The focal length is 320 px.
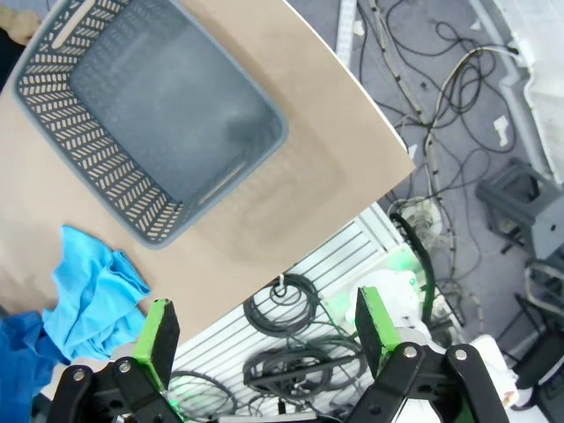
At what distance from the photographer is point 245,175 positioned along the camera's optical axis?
32.6 cm

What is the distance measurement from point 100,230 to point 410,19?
1.338 metres

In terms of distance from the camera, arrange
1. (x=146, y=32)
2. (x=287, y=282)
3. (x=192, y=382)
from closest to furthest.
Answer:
(x=146, y=32)
(x=287, y=282)
(x=192, y=382)

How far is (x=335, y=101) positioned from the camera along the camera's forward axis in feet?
1.356

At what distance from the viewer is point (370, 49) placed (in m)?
1.133

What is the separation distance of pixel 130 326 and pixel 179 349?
0.287 meters

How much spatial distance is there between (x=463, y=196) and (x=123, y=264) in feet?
4.846

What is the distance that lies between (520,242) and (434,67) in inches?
41.21

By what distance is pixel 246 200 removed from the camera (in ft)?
1.542

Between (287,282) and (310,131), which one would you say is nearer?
(310,131)

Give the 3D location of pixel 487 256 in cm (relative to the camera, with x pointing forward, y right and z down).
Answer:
(154.3, 115.8, 20.7)

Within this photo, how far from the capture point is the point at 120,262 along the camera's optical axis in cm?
49.5

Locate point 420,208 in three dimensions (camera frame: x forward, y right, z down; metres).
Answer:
(1.370, 0.631, -0.053)

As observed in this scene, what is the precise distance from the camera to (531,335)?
1867 millimetres

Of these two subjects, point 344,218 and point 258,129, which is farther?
point 344,218

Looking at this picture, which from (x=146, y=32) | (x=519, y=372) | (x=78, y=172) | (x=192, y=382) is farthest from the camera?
(x=519, y=372)

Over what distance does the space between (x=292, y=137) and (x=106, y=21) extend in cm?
32.2

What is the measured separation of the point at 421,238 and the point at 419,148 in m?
0.431

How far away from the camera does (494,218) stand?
56.12 inches

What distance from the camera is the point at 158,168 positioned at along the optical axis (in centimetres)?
44.5

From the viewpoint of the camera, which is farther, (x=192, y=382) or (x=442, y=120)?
(x=442, y=120)

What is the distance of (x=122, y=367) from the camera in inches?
3.66

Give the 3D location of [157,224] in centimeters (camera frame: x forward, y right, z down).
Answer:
(39.0, -16.0, 0.5)
